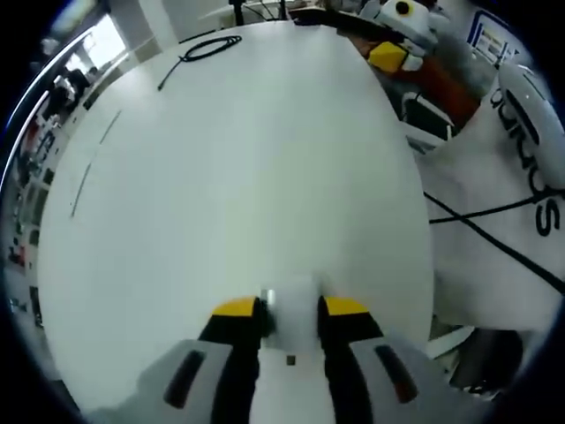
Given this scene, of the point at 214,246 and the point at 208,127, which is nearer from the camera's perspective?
the point at 214,246

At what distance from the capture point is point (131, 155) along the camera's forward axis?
0.667ft

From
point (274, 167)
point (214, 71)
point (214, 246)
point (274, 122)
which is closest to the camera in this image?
point (214, 246)

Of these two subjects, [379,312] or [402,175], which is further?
[402,175]

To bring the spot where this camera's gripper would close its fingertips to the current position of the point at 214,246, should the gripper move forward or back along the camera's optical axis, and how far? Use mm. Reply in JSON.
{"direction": "forward", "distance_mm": 25}

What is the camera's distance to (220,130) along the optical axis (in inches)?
7.66

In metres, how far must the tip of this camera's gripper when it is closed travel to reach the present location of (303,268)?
0.022

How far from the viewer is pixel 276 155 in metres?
0.175

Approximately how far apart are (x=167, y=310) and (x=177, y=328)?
0.019 m

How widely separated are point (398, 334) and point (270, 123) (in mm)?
246

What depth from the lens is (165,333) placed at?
4.84 inches

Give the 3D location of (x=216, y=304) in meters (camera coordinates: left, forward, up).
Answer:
(0.058, 0.133, -0.077)

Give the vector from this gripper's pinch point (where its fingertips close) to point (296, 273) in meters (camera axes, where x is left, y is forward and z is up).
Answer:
(-0.010, 0.014, 0.003)

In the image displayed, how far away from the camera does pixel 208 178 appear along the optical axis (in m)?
0.173

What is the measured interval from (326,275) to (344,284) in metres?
0.017

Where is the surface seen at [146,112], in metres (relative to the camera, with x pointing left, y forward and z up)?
(0.264, 0.239, 0.187)

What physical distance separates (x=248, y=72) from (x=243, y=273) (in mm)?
297

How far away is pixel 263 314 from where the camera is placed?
0.313 feet

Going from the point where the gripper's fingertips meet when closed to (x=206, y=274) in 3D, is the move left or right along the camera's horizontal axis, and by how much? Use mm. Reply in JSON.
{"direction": "left", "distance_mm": 66}

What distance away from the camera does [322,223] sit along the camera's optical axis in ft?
0.490

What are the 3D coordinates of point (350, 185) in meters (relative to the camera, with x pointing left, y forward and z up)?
(-0.057, 0.159, 0.023)

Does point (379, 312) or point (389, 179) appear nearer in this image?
point (379, 312)

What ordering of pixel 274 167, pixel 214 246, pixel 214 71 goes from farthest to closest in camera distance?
1. pixel 214 71
2. pixel 274 167
3. pixel 214 246

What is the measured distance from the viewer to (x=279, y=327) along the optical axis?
0.292ft

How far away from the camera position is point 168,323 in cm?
12.7

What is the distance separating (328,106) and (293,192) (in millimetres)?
124

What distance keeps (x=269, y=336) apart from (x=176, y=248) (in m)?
0.119
